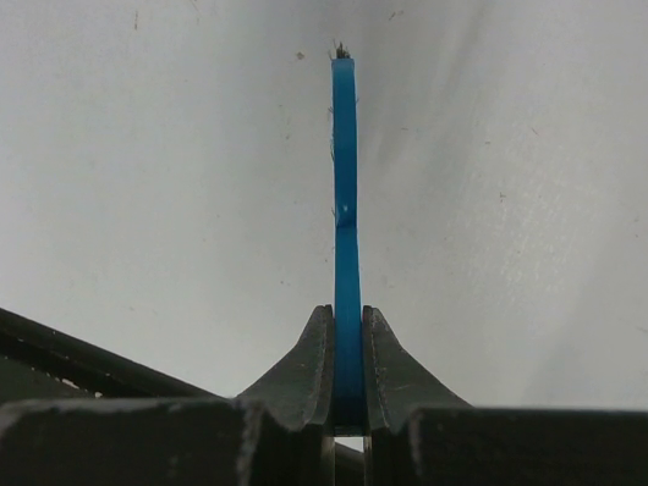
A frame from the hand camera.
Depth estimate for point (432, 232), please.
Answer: 292 mm
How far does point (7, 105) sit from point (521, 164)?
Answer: 338 mm
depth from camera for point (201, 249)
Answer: 331 mm
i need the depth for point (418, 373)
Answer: 90 mm
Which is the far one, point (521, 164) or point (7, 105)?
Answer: point (7, 105)
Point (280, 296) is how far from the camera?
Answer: 327 mm
